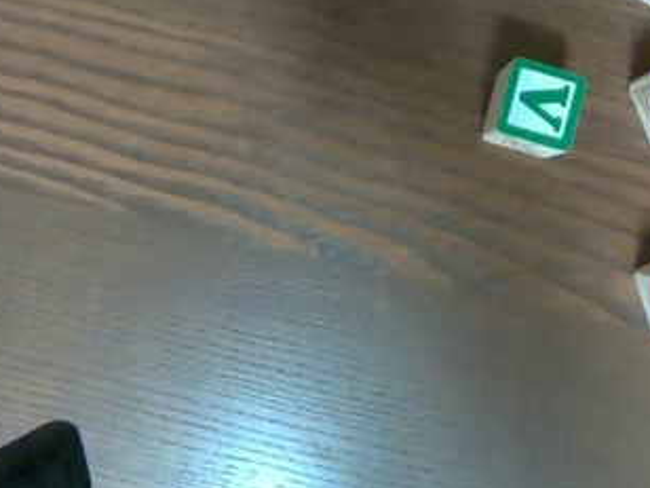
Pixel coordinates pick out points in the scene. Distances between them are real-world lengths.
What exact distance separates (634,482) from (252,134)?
223 mm

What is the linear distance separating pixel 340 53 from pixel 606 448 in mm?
205

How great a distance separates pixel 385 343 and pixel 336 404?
33 mm

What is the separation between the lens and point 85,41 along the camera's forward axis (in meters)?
0.292

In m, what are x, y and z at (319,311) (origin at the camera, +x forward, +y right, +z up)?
(0.292, -0.001, -0.028)

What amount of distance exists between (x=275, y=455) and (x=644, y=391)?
0.530ft

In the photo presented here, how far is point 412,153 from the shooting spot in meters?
0.287

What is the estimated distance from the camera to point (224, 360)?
295 millimetres

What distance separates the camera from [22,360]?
0.984ft

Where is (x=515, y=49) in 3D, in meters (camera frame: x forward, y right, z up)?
(0.282, 0.082, 0.083)

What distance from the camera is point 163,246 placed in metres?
0.294

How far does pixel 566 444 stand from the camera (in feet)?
0.947

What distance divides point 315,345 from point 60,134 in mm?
136

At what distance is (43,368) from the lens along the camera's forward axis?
30.0 cm

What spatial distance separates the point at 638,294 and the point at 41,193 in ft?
0.837

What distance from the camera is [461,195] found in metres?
0.286

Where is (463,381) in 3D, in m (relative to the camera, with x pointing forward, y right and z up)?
(0.290, 0.060, -0.059)

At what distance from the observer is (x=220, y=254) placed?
0.293 m
